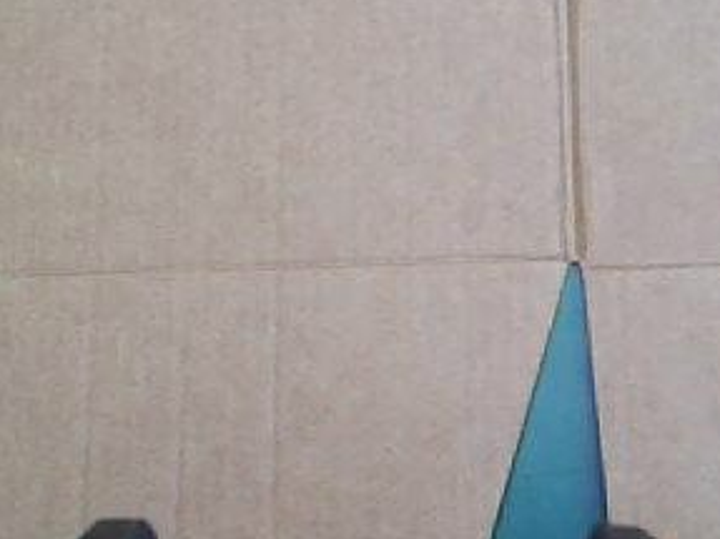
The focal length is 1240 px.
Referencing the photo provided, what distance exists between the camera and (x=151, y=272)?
28.2cm

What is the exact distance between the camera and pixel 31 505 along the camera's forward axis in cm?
27.3

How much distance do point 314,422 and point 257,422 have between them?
0.042 feet

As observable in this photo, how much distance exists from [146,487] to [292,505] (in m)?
0.033

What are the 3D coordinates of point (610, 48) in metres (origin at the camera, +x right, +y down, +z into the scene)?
(0.056, -0.050, 0.280)

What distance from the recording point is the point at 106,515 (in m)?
0.270

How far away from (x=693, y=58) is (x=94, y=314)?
0.146 metres

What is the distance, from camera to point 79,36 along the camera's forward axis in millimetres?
297

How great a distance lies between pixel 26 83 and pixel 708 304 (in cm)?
16.5

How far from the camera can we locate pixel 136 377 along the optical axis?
276 mm

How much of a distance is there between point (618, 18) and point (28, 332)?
5.95 inches

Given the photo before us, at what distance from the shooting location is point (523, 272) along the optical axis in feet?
0.887

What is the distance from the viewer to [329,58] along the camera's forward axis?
0.288 m

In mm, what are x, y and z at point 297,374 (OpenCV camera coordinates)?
(-14, 23, 272)

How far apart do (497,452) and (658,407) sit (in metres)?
0.035

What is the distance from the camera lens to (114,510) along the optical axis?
0.886 ft

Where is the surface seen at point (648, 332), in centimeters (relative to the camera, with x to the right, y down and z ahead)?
(6.1, 1.3, 26.4)

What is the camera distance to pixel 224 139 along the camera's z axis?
0.286 m
